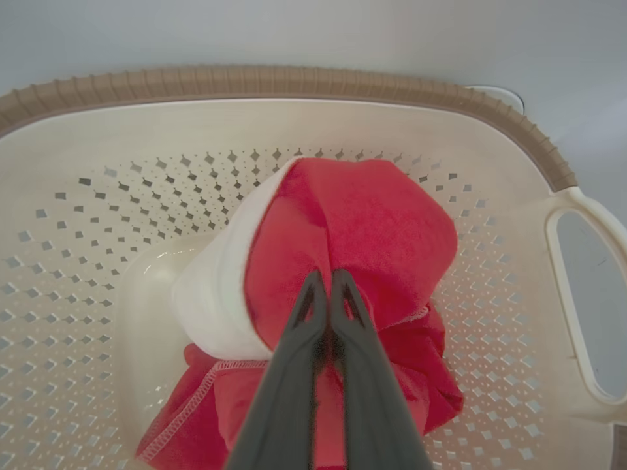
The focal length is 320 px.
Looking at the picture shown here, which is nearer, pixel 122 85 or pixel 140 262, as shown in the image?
pixel 122 85

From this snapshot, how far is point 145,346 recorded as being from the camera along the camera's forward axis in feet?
0.85

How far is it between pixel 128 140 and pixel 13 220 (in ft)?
0.30

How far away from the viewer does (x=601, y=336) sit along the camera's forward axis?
0.35 meters

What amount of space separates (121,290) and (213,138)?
16.0cm

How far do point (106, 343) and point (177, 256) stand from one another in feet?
0.28

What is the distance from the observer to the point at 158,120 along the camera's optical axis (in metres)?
0.17

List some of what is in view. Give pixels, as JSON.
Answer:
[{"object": "clothes", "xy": [362, 221]}]

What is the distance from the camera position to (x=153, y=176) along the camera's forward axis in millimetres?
215

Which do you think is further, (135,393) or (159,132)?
(135,393)

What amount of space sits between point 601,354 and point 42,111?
553 millimetres

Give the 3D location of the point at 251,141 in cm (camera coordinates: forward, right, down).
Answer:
(19.6, -3.7, -5.5)

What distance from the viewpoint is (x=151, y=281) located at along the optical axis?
273mm

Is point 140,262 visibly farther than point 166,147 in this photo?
Yes

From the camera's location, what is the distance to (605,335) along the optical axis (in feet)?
1.17

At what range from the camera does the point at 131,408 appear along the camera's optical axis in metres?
0.24

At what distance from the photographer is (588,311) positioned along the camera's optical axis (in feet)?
1.18

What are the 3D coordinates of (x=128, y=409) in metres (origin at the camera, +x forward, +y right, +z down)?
(0.241, -0.142, 0.135)
